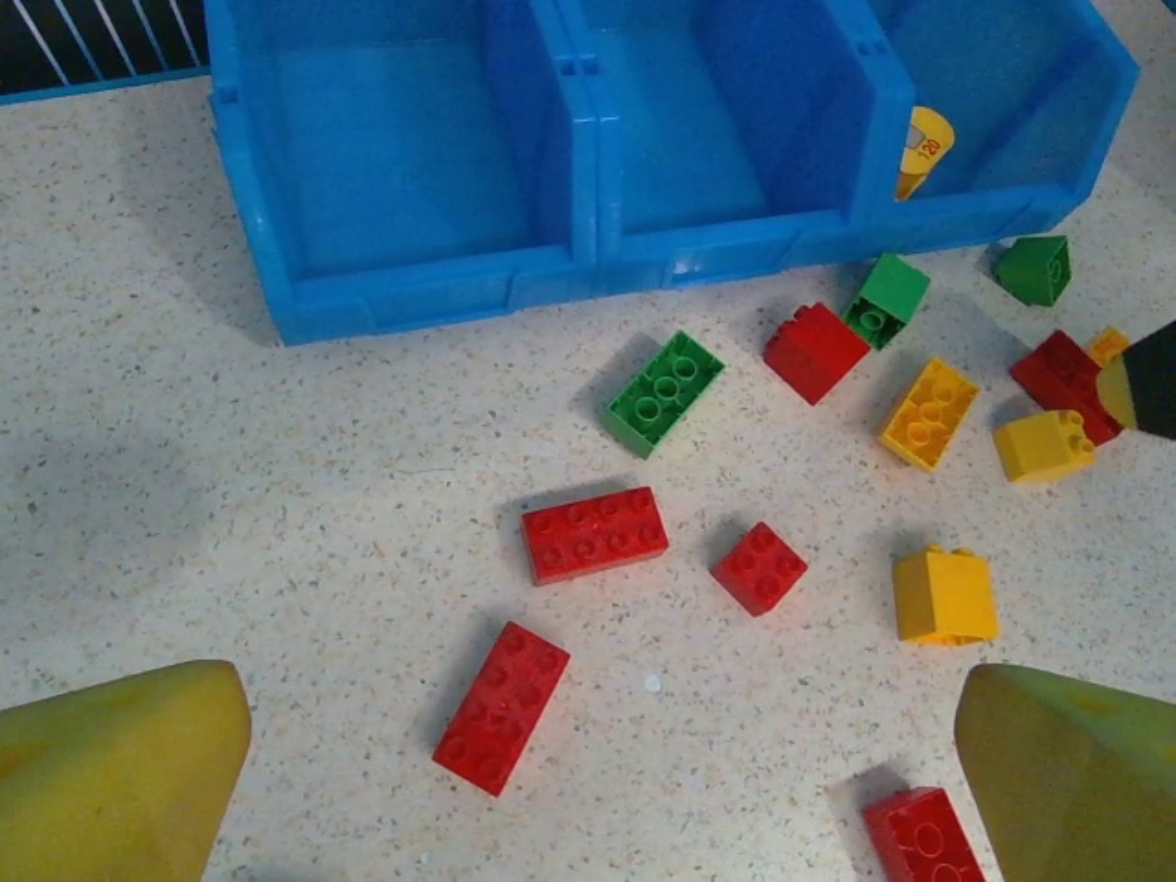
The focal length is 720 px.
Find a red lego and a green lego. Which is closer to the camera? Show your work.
Red lego: pixel (484, 743), depth: about 29.1 cm
Green lego: pixel (658, 395), depth: about 36.0 cm
Depths: 29.1 < 36.0
Closer to the camera: red lego
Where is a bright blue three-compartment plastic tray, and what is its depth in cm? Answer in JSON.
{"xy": [443, 160], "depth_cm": 42.6}
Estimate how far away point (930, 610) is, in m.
0.331
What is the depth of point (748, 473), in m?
0.376
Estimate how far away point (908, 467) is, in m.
0.391
